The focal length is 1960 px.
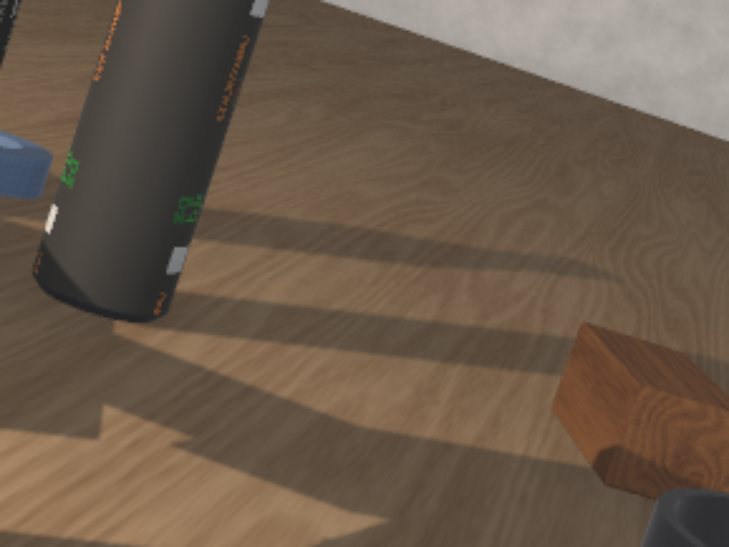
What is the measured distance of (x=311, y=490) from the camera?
1.955 ft

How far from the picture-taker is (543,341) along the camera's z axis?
3.183 feet

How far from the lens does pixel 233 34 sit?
70.7 centimetres

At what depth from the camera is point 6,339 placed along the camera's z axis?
25.60 inches
